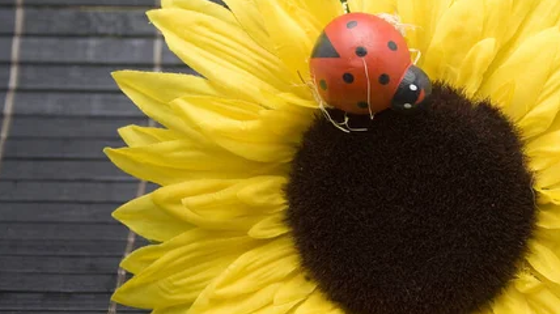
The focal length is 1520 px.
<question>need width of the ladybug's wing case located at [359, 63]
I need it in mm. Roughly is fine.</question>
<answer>24 mm.</answer>
